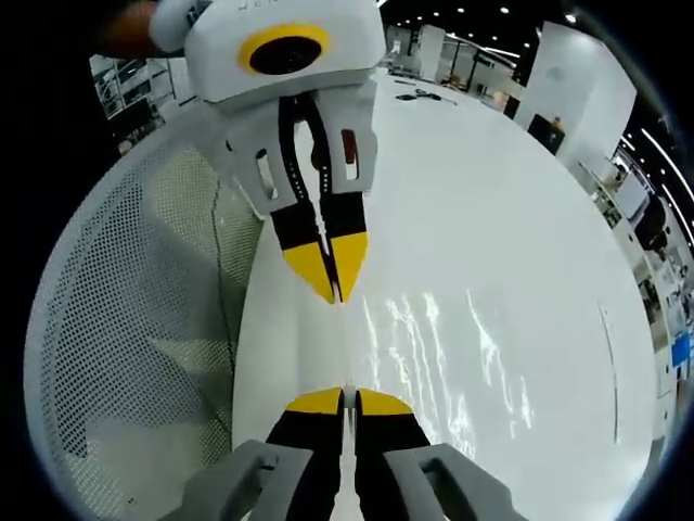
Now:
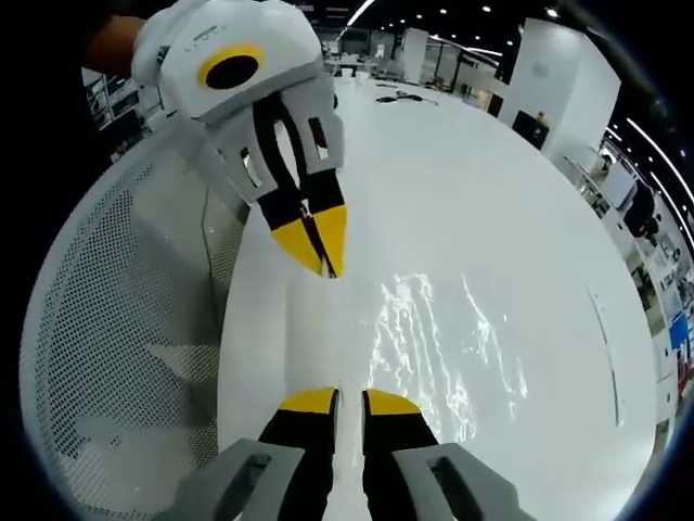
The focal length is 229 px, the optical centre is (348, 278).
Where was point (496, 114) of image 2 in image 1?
[512, 116]
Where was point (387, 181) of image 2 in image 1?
[408, 185]
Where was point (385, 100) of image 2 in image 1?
[404, 98]
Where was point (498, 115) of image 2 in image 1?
[514, 117]
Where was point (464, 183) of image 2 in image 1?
[484, 190]
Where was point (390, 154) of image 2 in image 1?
[411, 156]
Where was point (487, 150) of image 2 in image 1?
[505, 155]
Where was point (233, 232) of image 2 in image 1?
[249, 232]
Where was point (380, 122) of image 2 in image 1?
[399, 120]
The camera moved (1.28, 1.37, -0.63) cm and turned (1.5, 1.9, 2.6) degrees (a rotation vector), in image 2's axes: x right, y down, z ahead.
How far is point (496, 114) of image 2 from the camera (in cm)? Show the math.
Same point in image 1: (512, 116)
Lens distortion: too large to triangulate
Estimated depth ≈ 195.8 cm
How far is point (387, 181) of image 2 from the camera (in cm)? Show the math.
Same point in image 1: (408, 185)
Lens distortion: too large to triangulate
Estimated depth ≈ 31.8 cm
